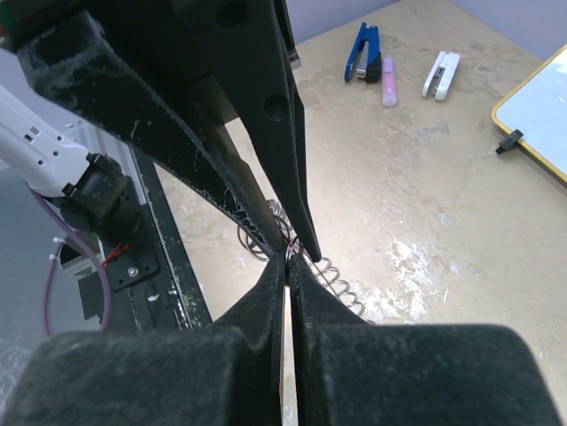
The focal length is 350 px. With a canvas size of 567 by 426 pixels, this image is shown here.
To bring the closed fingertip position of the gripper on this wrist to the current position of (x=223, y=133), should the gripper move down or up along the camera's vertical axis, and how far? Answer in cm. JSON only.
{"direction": "up", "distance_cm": 5.1}

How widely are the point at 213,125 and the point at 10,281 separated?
576 mm

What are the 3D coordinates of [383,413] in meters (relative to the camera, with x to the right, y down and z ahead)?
(0.008, 0.016, 0.029)

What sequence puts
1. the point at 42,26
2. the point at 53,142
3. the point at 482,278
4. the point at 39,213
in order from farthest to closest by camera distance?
the point at 39,213, the point at 482,278, the point at 53,142, the point at 42,26

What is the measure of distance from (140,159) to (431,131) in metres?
0.508

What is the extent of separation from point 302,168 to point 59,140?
368mm

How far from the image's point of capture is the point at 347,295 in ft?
1.487

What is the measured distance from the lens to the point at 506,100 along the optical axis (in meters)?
0.529

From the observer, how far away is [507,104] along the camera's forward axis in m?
0.526

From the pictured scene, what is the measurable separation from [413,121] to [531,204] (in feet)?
0.726

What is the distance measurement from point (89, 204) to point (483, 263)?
0.502 m

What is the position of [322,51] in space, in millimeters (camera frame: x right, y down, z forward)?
(69, -341, 715)

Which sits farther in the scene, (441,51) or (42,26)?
(441,51)

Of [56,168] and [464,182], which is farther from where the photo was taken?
[464,182]

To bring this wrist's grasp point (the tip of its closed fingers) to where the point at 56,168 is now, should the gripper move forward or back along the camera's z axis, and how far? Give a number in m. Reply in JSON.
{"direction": "forward", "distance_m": 0.236}

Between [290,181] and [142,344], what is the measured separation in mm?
101

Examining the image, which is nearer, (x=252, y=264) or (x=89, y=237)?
(x=252, y=264)

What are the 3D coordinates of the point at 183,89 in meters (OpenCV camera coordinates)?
(-0.036, -0.044, 0.118)

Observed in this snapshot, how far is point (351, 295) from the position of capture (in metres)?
0.453

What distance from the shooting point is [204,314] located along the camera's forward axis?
0.464 meters

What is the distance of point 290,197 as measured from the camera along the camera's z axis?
0.439ft

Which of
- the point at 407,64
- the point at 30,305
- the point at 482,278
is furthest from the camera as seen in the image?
the point at 407,64

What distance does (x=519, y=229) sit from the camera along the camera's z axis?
0.467m

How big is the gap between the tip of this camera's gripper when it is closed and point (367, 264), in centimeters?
34.1

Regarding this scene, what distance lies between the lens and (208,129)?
0.415 ft

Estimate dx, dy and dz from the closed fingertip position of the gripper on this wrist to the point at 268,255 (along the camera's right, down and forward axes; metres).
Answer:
(-0.008, 0.000, 0.000)

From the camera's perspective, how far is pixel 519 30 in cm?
64.3
